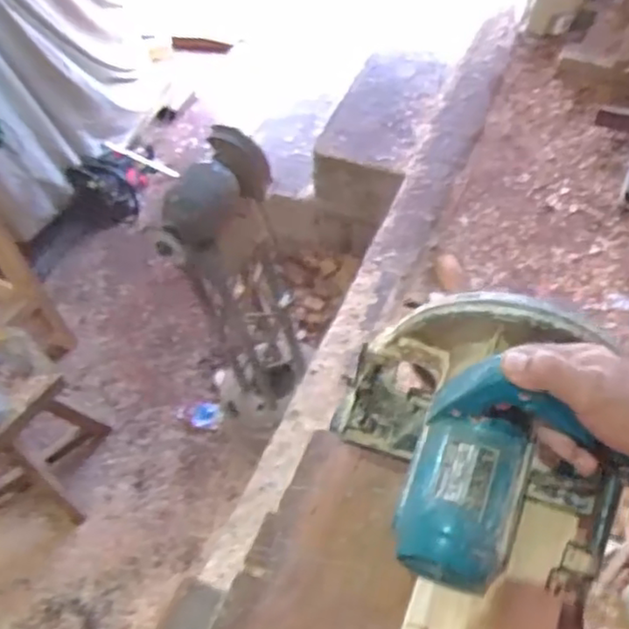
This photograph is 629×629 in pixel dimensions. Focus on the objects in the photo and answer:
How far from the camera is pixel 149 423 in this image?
6.925ft

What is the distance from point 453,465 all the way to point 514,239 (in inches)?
53.02

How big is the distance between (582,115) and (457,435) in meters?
1.717

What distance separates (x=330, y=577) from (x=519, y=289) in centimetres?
123.9

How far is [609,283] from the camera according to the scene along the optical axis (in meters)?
1.602

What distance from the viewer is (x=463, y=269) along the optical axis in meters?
1.665

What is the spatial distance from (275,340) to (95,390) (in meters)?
0.595

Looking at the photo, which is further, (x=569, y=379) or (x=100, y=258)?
(x=100, y=258)

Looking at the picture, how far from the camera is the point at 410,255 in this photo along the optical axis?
164.0cm

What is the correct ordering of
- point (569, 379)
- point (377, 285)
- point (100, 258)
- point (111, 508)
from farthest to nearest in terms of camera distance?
point (100, 258), point (111, 508), point (377, 285), point (569, 379)

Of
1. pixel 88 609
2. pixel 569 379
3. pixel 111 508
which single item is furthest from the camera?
pixel 111 508

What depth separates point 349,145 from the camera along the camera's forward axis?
6.868 feet

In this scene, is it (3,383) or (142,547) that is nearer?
(3,383)

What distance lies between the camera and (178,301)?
2.440 m

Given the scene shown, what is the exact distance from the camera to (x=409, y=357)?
599 millimetres

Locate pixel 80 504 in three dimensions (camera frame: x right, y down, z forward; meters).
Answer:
(-0.688, 0.561, 1.950)

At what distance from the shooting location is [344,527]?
2.003ft

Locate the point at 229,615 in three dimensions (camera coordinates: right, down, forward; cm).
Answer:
(-7.5, 26.6, 57.4)

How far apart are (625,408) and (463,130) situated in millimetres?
1598

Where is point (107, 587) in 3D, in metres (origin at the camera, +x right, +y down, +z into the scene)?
(-0.566, 0.746, 1.791)

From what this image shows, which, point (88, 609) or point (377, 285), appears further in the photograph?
point (88, 609)

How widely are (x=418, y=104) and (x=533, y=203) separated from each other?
586 mm

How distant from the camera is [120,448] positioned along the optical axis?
204.4 centimetres
